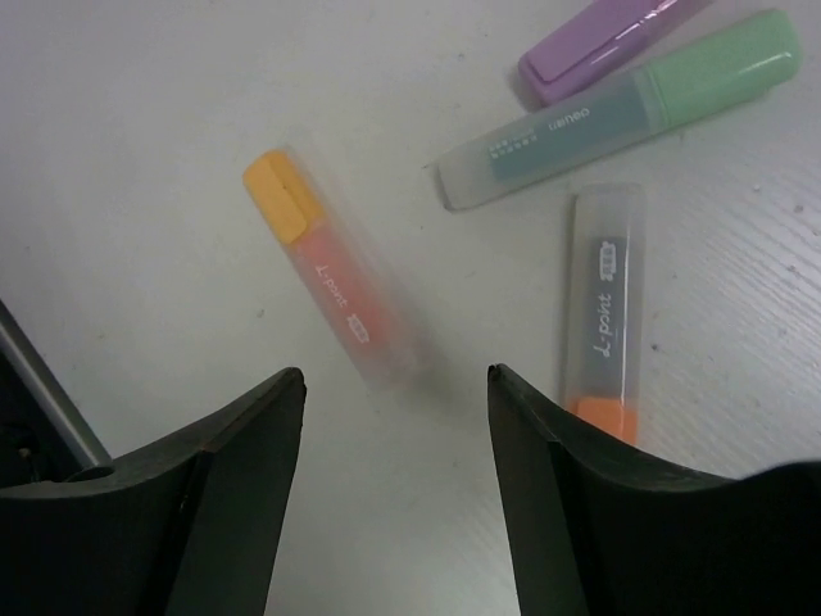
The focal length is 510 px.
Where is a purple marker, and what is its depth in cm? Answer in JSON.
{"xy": [611, 31], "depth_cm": 17.1}
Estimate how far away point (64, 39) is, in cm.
27.9
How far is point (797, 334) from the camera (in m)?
0.158
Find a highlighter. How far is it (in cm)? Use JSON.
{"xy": [734, 64], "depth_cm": 15.7}
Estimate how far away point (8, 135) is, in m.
0.291
